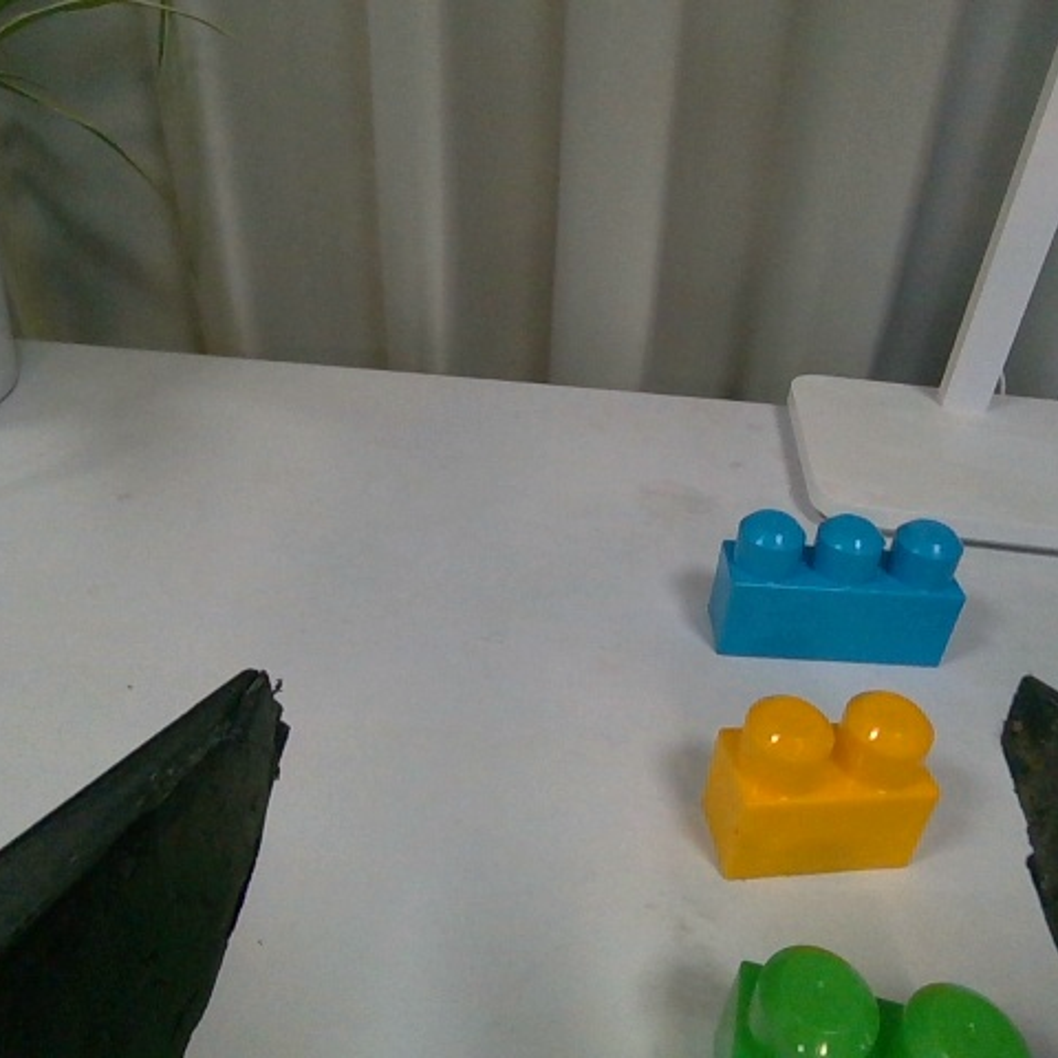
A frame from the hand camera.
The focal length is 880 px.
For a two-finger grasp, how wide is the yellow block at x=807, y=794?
About 6.9 centimetres.
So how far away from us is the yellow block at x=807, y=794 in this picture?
About 26.6 centimetres.
